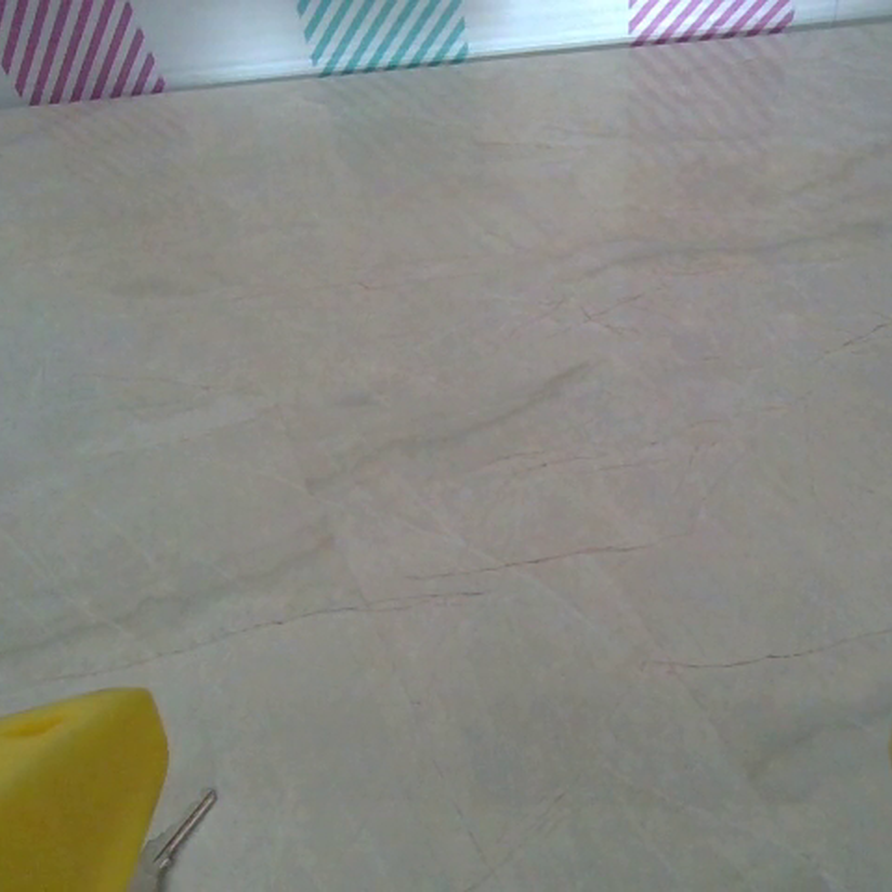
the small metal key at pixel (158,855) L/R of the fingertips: left
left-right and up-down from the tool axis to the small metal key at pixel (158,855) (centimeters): 7.7 left, 7.2 down
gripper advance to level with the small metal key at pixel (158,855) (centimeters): 3.1
